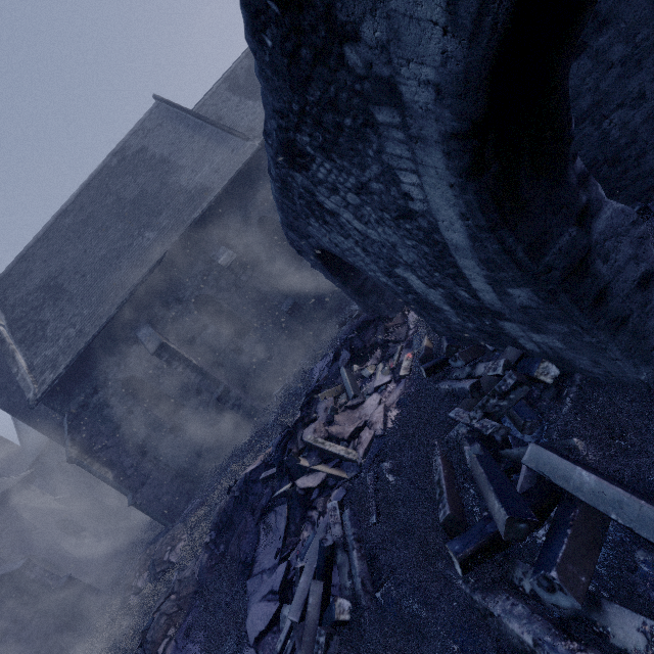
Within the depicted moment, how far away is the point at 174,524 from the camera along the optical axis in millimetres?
12617

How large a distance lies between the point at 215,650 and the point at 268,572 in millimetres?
1312

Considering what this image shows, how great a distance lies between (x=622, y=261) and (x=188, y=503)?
15.6m

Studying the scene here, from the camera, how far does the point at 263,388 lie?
14.4 metres

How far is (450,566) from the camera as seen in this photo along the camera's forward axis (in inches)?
128

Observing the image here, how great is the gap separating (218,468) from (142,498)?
3.04 m

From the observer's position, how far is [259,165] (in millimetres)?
13906

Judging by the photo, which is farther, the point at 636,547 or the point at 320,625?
the point at 320,625

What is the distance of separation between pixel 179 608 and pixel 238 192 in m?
13.5

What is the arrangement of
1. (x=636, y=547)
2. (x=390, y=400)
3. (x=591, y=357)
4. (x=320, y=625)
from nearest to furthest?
1. (x=636, y=547)
2. (x=591, y=357)
3. (x=320, y=625)
4. (x=390, y=400)

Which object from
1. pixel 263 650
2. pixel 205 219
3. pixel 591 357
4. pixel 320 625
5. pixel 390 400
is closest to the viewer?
pixel 591 357

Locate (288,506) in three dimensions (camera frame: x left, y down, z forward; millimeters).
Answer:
(740, 3464, 6316)

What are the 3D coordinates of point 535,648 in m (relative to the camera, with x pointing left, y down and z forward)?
(-1.37, 2.11, 2.15)

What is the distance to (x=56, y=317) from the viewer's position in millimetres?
13602

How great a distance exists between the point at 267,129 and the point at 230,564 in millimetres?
8073

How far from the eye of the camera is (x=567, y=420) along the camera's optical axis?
3160mm

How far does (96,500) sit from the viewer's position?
2038 cm

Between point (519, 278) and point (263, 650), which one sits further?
point (263, 650)

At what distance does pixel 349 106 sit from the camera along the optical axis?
2.19 meters

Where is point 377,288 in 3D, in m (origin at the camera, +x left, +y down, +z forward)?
(-1.33, -1.01, 8.59)

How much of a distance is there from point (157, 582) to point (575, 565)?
10.8m

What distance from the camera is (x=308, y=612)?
388 centimetres

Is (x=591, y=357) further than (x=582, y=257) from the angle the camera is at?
Yes
